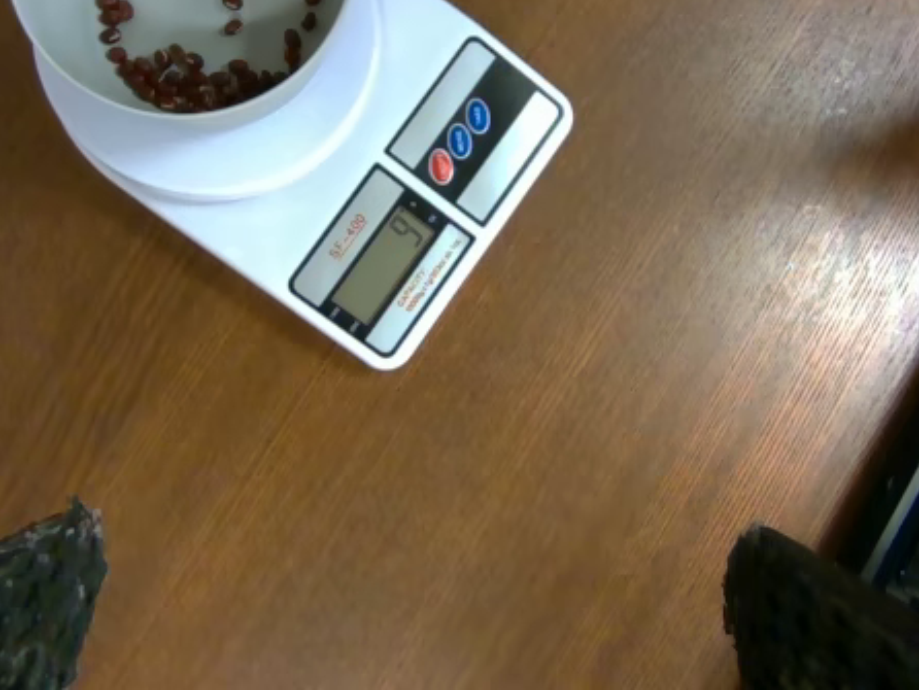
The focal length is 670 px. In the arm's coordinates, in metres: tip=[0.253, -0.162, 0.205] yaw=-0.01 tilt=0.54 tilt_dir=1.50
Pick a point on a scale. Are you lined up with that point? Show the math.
Scale: pixel (349, 198)
Going straight down, the gripper lands at: (404, 431)
Gap right in the image ≈ -0.026 m
Gap up in the image ≈ 0.103 m
Image right, in the arm's axes = (cos(yaw), sin(yaw)) = (cos(-0.01), sin(-0.01)) = (1.000, -0.010)
Image up, in the arm's axes = (-sin(yaw), cos(yaw)) = (0.010, 1.000)
Move = gap right × image right + gap up × image up = -0.026 × (1.000, -0.010) + 0.103 × (0.010, 1.000) = (-0.025, 0.103) m
New position = tip + move = (0.253, -0.162) + (-0.025, 0.103) = (0.228, -0.059) m
Length of the move = √((-0.025)² + 0.103²) = 0.106 m
Lined up (within 0.02 m)? 0.106 ≥ 0.02, so no
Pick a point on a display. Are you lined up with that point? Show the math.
Display: pixel (404, 237)
Going straight down, the gripper lands at: (404, 431)
Gap right in the image ≈ -0.002 m
Gap up in the image ≈ 0.087 m
Image right, in the arm's axes = (cos(yaw), sin(yaw)) = (cos(-0.01), sin(-0.01)) = (1.000, -0.010)
Image up, in the arm's axes = (-sin(yaw), cos(yaw)) = (0.010, 1.000)
Move = gap right × image right + gap up × image up = -0.002 × (1.000, -0.010) + 0.087 × (0.010, 1.000) = (-0.001, 0.087) m
New position = tip + move = (0.253, -0.162) + (-0.001, 0.087) = (0.252, -0.075) m
Length of the move = √((-0.001)² + 0.087²) = 0.087 m
Lined up (within 0.02 m)? 0.087 ≥ 0.02, so no
